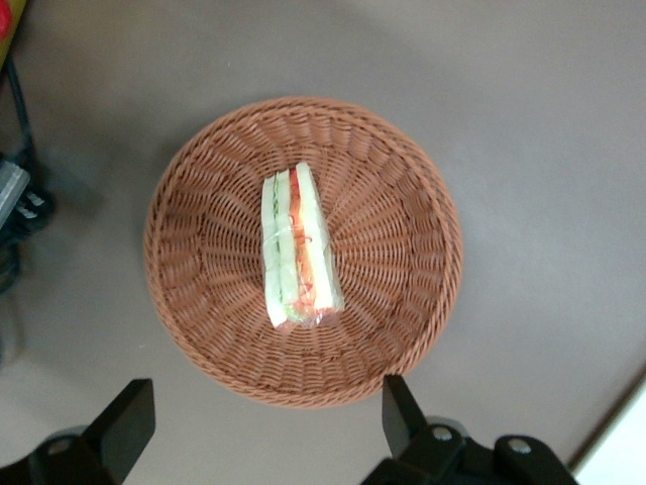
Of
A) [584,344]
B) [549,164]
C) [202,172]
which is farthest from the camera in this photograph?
[584,344]

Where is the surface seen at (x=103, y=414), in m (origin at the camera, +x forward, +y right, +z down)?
(0.115, -0.066, 0.049)

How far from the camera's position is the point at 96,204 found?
410mm

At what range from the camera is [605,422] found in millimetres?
445

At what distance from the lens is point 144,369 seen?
0.45 meters

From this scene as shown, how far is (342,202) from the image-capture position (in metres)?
0.38

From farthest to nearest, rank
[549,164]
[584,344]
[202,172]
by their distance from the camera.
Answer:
[584,344] > [549,164] > [202,172]

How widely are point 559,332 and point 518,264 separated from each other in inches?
3.67

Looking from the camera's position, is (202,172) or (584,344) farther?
(584,344)

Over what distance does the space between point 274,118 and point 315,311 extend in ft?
0.56

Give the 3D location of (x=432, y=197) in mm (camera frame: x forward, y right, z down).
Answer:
(340, 93, -44)

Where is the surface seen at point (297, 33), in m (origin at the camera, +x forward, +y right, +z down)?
(0.373, -0.027, -0.204)

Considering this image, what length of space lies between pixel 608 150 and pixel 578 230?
8.3 cm

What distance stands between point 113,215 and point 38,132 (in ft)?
0.36

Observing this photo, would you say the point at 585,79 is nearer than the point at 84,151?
Yes

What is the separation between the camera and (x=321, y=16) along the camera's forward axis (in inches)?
14.54

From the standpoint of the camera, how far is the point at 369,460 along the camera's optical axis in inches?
18.20

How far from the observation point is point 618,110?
379 millimetres

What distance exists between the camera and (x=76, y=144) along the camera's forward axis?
0.40 meters

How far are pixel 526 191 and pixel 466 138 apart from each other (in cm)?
8.2

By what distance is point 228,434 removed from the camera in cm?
46.1

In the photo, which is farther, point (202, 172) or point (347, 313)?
point (347, 313)

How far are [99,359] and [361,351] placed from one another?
0.30 m
